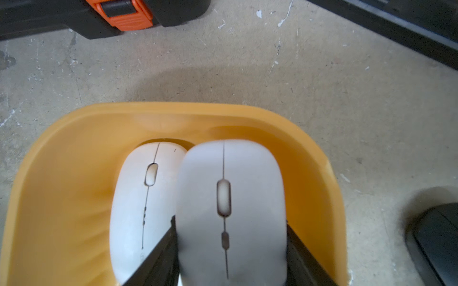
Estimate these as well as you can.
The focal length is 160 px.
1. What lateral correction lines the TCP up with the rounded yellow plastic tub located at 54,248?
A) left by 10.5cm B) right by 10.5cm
A
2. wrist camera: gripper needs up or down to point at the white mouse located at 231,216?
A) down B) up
B
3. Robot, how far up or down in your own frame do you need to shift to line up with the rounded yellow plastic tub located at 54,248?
down by 0.9cm
